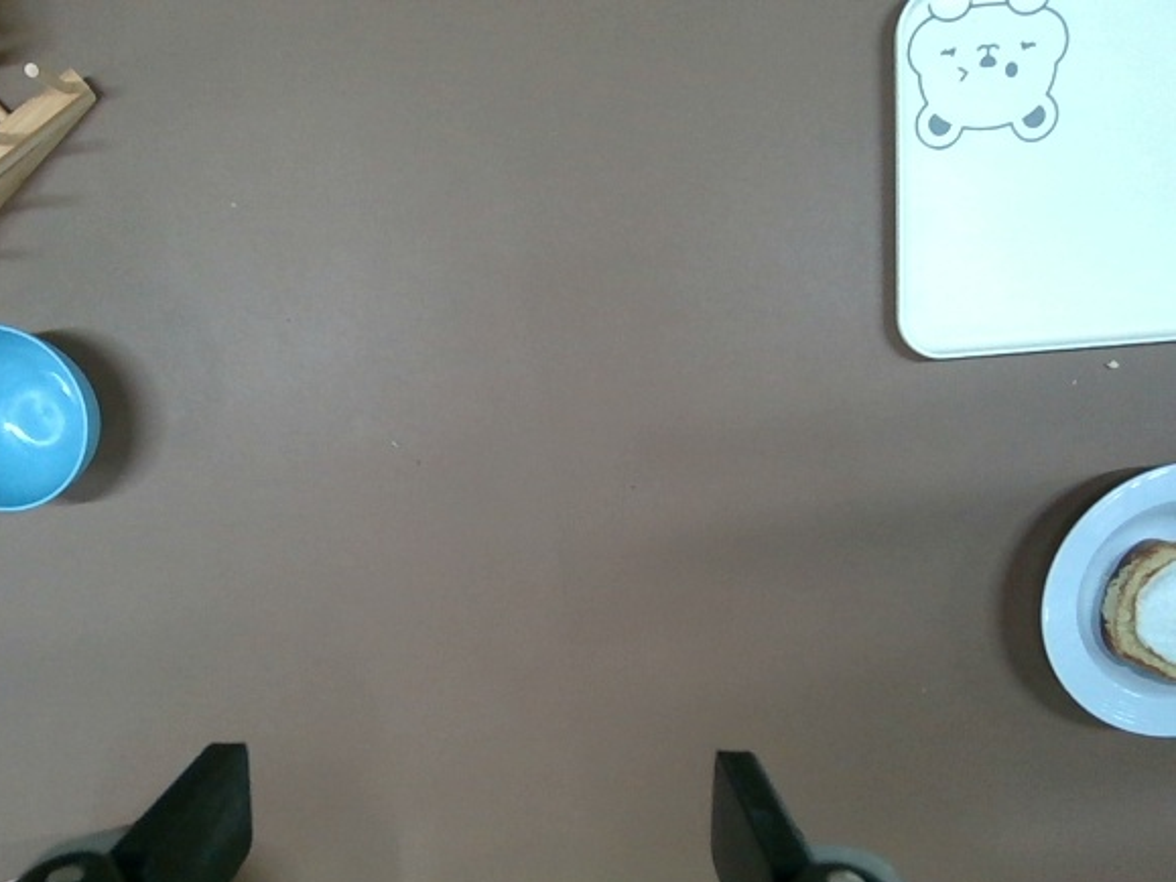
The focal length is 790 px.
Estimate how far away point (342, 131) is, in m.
0.583
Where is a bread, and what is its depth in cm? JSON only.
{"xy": [1142, 588], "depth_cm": 60.5}
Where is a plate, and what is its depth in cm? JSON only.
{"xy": [1120, 691], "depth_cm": 62.0}
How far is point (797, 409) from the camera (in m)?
0.613
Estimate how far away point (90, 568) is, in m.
0.637
